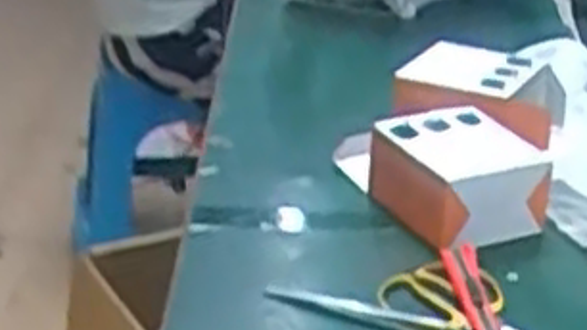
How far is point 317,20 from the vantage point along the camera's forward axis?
129.6 cm

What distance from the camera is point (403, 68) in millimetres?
1020

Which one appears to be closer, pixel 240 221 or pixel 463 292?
pixel 463 292

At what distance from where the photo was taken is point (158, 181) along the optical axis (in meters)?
2.179

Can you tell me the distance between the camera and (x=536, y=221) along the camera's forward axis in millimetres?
908

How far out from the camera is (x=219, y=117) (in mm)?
1076

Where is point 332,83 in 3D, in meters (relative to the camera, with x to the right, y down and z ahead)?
(0.037, -0.077, 1.159)

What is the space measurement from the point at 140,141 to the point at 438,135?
47.05 inches

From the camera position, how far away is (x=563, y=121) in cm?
100.7

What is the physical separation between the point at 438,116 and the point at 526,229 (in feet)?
0.369

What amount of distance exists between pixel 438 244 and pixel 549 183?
10.4cm

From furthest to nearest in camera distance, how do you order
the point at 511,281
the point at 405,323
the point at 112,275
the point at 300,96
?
the point at 112,275 > the point at 300,96 > the point at 511,281 > the point at 405,323

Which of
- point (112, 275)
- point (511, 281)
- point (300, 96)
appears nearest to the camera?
point (511, 281)

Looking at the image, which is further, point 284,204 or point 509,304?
point 284,204

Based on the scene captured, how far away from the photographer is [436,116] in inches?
37.07

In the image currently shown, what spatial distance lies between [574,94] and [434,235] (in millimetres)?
250

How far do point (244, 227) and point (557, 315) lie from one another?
9.29 inches

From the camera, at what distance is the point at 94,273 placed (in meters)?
1.662

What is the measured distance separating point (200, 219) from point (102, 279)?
2.627 feet

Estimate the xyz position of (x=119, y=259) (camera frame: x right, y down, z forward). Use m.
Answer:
(-0.222, 0.121, 1.616)

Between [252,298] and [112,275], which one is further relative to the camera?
[112,275]

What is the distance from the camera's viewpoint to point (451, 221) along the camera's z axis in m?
0.866

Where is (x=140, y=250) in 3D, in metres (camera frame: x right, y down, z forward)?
(-0.195, 0.109, 1.611)
